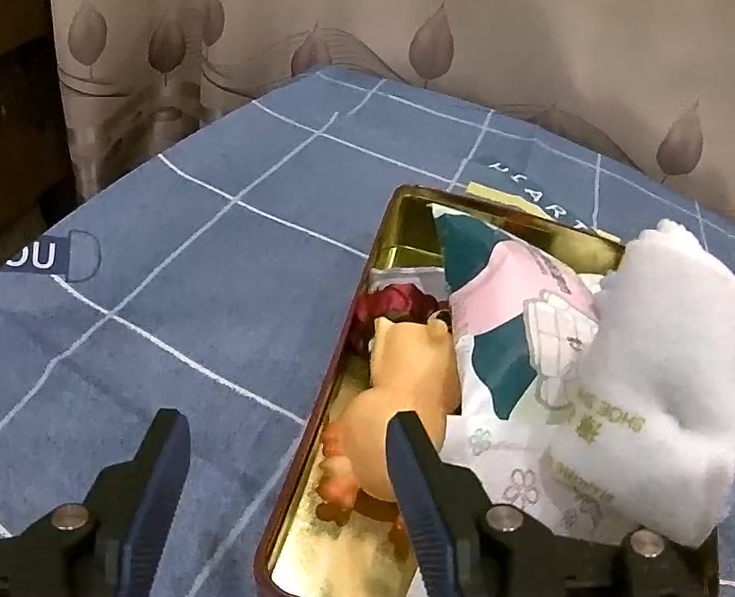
- the rolled white towel at (675, 360) camera distance: 12 centimetres
- the gold tin tray at (320, 572) camera distance: 17 centimetres
- the printed tissue pack at (515, 343) camera distance: 17 centimetres
- the tablecloth at (173, 311) camera distance: 26 centimetres
- the spot at (298, 255) camera distance: 31 centimetres
- the spot at (405, 369) camera distance: 19 centimetres
- the spot at (476, 223)/the spot at (408, 249) farther from lens: the spot at (408, 249)
- the tablecloth at (173, 311) ↔ the printed tissue pack at (515, 343) distance: 18 centimetres
